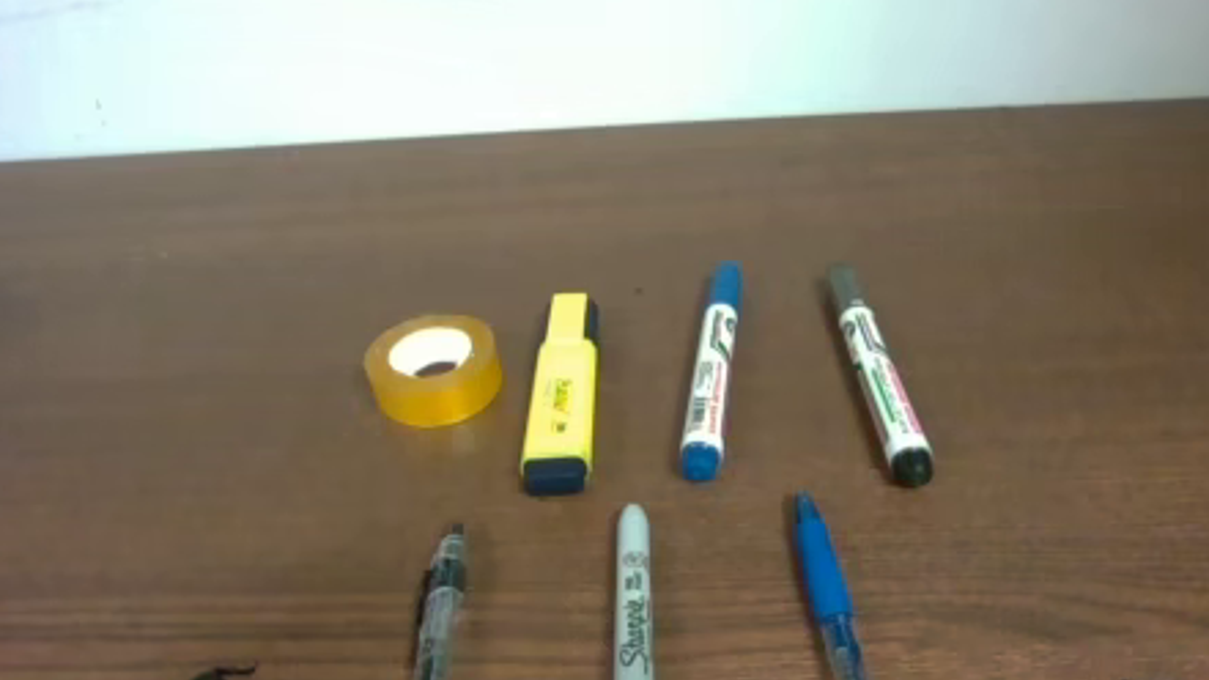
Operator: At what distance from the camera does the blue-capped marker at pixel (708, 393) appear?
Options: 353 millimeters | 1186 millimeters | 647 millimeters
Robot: 353 millimeters
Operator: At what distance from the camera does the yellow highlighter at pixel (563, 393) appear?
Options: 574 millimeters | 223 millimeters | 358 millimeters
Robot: 358 millimeters
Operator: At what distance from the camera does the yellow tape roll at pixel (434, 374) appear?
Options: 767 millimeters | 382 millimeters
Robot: 382 millimeters
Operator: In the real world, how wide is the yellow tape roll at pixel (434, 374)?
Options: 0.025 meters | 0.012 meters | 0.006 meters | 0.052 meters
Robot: 0.052 meters
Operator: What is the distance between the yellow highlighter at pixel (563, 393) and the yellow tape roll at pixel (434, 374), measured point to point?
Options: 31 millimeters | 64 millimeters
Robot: 64 millimeters
